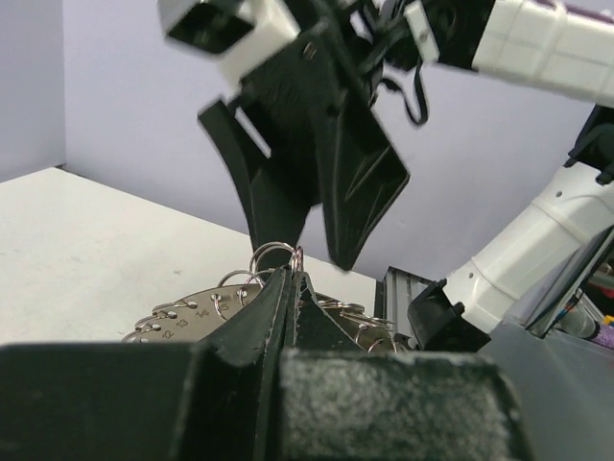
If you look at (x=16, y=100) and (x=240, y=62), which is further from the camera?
(x=16, y=100)

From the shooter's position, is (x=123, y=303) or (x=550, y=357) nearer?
(x=123, y=303)

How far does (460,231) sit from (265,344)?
0.71 m

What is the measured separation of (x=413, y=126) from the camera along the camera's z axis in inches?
25.72

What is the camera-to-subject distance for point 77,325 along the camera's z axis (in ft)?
1.47

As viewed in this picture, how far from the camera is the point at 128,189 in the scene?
82.0cm

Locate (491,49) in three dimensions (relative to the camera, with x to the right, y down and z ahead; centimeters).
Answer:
(13.6, -13.5, 27.2)

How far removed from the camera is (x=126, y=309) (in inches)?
19.25

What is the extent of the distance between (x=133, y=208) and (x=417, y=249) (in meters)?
0.55

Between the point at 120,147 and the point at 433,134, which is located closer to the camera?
the point at 433,134

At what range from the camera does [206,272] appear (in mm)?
605

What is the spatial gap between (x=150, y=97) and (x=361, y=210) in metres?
0.66

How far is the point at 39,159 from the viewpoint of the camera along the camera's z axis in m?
0.75

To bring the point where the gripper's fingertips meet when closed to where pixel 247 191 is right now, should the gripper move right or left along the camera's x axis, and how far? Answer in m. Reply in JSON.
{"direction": "left", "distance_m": 0.031}

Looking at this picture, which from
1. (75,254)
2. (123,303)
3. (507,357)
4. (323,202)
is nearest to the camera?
(323,202)

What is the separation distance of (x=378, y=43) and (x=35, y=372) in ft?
0.90

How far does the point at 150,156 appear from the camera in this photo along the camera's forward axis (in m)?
0.78

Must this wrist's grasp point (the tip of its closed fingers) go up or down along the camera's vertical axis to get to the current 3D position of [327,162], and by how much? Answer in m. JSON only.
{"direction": "up", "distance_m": 0.054}

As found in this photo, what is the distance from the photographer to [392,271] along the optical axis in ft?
2.54

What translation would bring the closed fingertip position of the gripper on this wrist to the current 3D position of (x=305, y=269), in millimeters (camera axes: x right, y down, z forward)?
(6, 46, 544)

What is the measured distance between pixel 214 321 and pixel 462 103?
610 millimetres

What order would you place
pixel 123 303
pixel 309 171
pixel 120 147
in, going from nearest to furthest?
1. pixel 309 171
2. pixel 123 303
3. pixel 120 147

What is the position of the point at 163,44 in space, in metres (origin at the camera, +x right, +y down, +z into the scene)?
(-0.257, -0.345, 0.679)

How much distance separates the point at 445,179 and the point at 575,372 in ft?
1.31

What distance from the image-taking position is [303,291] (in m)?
0.12

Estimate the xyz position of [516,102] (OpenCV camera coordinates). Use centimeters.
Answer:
(34.4, -21.5, 60.7)

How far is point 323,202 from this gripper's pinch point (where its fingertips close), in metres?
0.06
